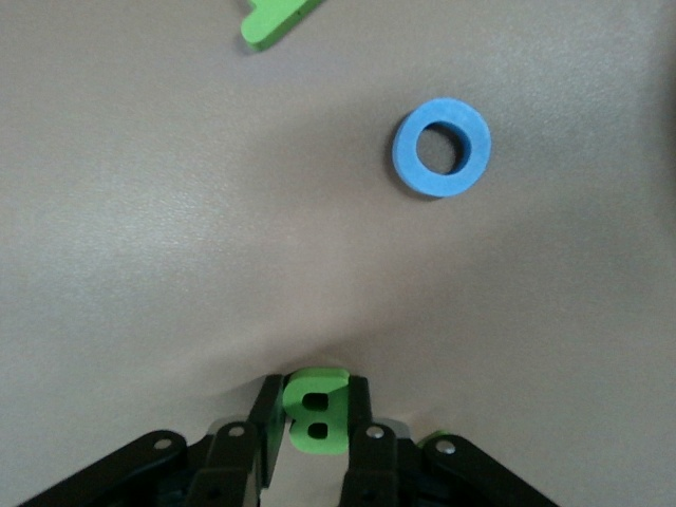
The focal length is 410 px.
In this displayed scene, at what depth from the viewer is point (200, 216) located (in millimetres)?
146

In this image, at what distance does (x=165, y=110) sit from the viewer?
0.140 metres

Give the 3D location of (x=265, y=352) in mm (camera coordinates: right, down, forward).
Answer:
(-29, 36, 156)

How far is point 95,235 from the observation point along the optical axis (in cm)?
14.6

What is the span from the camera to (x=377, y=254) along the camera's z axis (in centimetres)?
15.1

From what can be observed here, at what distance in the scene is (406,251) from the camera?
151mm

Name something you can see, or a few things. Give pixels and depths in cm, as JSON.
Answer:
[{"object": "green letter", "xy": [278, 20], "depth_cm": 13.0}]

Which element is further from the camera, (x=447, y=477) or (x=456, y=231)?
(x=456, y=231)

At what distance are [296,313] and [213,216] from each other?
46 mm

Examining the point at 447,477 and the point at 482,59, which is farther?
the point at 482,59

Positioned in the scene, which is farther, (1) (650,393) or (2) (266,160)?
(1) (650,393)

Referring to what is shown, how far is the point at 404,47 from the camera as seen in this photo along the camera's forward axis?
0.140 metres

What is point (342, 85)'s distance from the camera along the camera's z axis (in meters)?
0.141

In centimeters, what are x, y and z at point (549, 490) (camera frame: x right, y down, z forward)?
(8.8, 9.8, 17.1)

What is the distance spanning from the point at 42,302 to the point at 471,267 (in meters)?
0.159

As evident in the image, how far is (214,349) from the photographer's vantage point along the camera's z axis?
0.507ft

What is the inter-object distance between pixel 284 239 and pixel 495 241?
0.257ft
